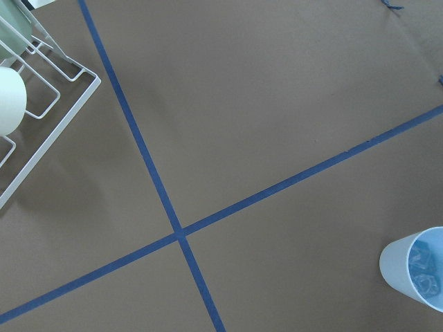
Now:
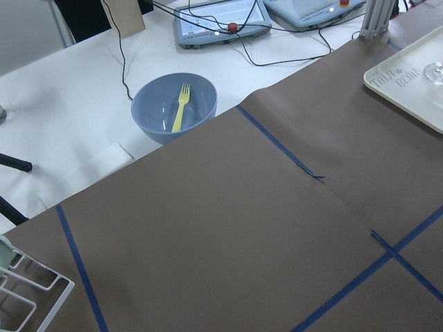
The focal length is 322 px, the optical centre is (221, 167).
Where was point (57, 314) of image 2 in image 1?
[82, 107]
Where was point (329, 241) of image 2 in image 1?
[389, 80]
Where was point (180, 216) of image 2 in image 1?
[223, 26]
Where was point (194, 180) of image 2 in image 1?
out of view
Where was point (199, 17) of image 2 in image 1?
out of view
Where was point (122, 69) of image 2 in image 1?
out of view
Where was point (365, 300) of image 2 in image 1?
[413, 143]
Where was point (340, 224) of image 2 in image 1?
[407, 64]
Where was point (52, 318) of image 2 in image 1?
[78, 111]
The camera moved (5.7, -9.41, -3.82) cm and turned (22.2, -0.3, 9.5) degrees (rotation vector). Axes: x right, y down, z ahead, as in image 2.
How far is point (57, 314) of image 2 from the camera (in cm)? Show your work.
Same point in image 1: (82, 107)
Lens distortion: small
Without the rotation = (82, 107) rotated by (-22.2, 0.3, -9.5) degrees = (84, 257)
Parallax in y = 257 − 314 = -57 px
Pixels from centre = 257 − 167 = 90 px
Depth = (focal length × move down − pixels from centre × move ahead) / parallax = (322 × (-9.41) − 90 × (-3.82)) / (-57) = (-3030.02 − (-343.8)) / (-57) = -2686.22 / (-57) = 47.1 cm
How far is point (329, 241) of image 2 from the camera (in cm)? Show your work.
Same point in image 1: (389, 80)
Lens distortion: small
Without the rotation = (389, 80) rotated by (-22.2, 0.3, -9.5) degrees = (378, 181)
Parallax in y = 181 − 241 = -60 px
Pixels from centre = 181 − 167 = 14 px
Depth = (focal length × move down − pixels from centre × move ahead) / parallax = (322 × (-9.41) − 14 × (-3.82)) / (-60) = (-3030.02 − (-53.48)) / (-60) = -2976.54 / (-60) = 49.6 cm
